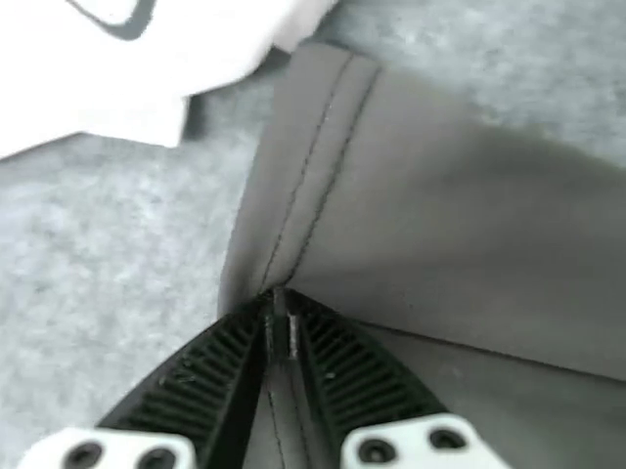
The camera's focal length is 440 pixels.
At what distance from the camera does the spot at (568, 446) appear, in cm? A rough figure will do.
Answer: 12 cm from the camera.
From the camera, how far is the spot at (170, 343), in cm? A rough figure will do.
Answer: Approximately 12 cm.
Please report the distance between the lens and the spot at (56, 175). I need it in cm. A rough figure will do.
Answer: Depth: 11 cm.
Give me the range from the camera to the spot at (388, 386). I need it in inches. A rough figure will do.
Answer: That's 3 in.
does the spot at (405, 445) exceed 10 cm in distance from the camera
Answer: no
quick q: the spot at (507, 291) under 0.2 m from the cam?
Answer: yes
